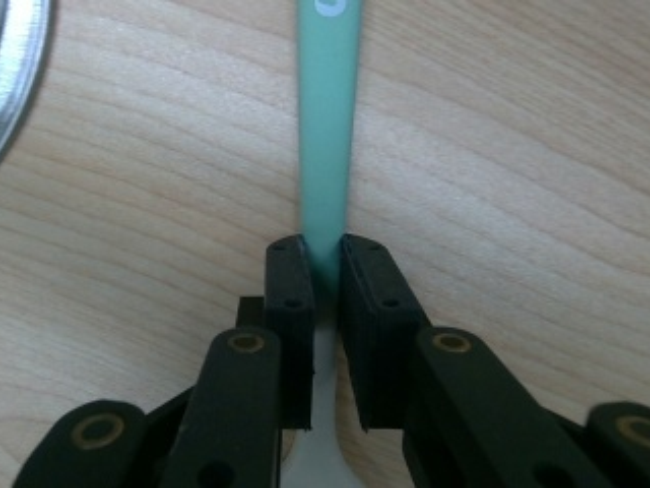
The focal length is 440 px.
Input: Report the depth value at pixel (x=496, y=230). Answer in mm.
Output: 112 millimeters
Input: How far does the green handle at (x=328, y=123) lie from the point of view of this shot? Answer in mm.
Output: 87 millimeters
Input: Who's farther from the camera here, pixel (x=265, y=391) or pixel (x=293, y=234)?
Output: pixel (x=293, y=234)
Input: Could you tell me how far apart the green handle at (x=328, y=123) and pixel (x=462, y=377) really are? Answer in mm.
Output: 52 millimeters
